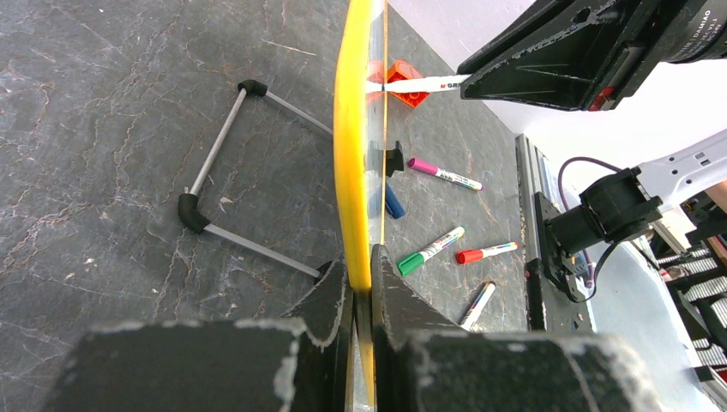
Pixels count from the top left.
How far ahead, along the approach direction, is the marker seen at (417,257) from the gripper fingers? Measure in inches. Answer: Roughly 3.8 in
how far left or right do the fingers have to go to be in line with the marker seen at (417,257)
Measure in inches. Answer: Right 1.8 in
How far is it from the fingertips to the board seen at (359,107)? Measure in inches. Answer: Roughly 3.2 in
